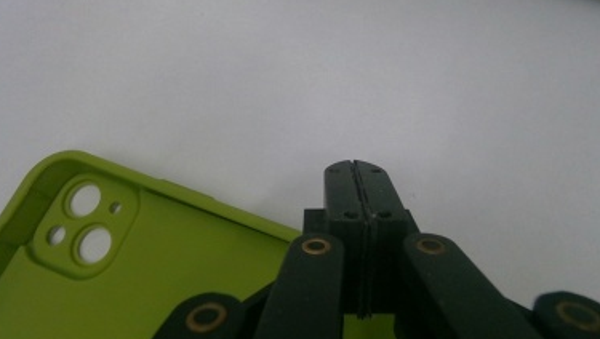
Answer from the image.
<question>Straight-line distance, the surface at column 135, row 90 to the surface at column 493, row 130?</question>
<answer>~14.2 cm</answer>
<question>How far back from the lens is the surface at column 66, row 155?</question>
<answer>~13.2 cm</answer>
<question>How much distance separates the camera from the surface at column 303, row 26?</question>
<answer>~14.9 cm</answer>
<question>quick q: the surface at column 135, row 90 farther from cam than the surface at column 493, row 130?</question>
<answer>yes</answer>
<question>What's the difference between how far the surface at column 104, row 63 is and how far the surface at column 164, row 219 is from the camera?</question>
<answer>~3.2 cm</answer>
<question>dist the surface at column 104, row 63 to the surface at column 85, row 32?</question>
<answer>~2.2 cm</answer>
